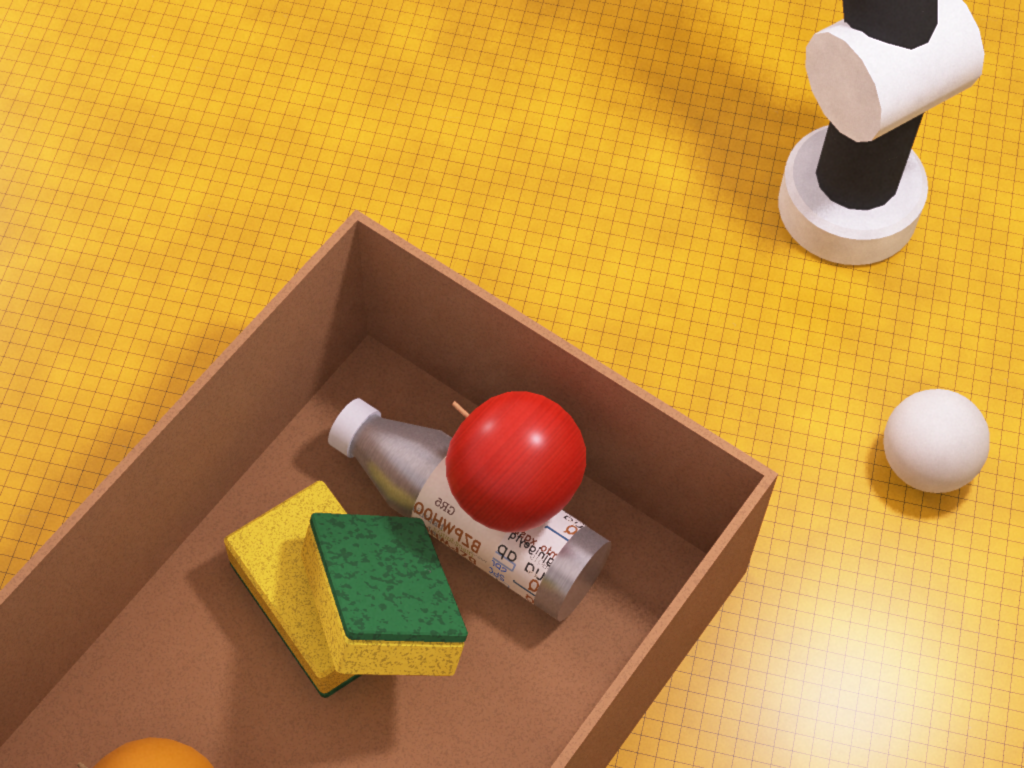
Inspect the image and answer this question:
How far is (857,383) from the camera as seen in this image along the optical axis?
106.5 cm

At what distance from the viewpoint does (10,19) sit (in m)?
1.182

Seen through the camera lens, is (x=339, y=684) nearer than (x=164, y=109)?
Yes

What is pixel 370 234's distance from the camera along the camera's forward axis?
972 millimetres

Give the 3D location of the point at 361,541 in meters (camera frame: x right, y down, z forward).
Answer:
(-0.076, 0.080, 0.943)

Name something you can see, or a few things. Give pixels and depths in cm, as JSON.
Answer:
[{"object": "bottle", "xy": [423, 492], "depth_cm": 97.4}, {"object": "sponge", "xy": [382, 595], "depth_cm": 91.0}]

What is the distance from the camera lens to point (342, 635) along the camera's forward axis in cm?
88.8

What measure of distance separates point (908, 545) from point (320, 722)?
332 millimetres

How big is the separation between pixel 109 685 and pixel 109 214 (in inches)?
11.74

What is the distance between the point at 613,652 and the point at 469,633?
7.7cm

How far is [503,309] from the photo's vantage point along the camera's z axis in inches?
37.17

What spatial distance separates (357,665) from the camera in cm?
89.3

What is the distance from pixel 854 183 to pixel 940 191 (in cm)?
9.7

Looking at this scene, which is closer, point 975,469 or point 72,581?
point 72,581

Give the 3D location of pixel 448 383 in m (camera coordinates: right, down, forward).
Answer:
(-0.036, 0.000, 1.052)

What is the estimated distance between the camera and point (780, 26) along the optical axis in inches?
46.95

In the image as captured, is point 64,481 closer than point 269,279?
Yes

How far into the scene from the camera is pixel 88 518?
2.920 ft
